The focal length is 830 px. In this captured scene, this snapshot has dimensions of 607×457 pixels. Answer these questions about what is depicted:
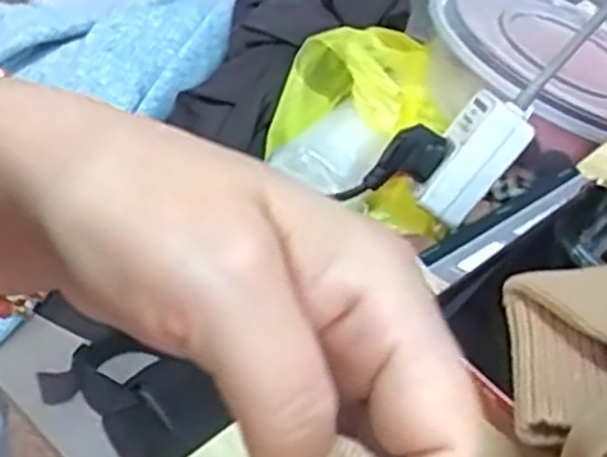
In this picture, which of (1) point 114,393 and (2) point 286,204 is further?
(1) point 114,393

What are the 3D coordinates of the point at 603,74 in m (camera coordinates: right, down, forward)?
(0.243, -0.124, 0.668)

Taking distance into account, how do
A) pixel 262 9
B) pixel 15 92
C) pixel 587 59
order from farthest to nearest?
pixel 262 9
pixel 587 59
pixel 15 92

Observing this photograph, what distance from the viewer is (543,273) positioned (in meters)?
0.386

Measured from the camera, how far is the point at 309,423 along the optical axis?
16.0 cm

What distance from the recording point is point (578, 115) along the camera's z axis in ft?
1.957

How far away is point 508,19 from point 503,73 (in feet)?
0.348

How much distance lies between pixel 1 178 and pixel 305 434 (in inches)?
3.53

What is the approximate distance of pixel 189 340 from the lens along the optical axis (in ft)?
0.518

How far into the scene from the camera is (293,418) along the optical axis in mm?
157

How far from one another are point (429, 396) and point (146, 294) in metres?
0.059

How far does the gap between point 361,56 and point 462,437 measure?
1.655ft

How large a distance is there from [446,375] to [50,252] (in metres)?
0.086

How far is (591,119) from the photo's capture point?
1.982 ft

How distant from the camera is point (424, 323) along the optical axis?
0.551 feet

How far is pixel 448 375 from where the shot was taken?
0.545 feet

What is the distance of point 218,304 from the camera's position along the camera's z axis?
15.0 cm

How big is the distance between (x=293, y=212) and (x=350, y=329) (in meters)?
0.026

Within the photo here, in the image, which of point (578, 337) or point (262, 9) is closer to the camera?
point (578, 337)

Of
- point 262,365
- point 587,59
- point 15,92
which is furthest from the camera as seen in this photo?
point 587,59

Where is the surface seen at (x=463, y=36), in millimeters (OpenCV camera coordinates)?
(123, -148, 636)

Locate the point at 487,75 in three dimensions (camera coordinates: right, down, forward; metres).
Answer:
(0.136, -0.112, 0.608)
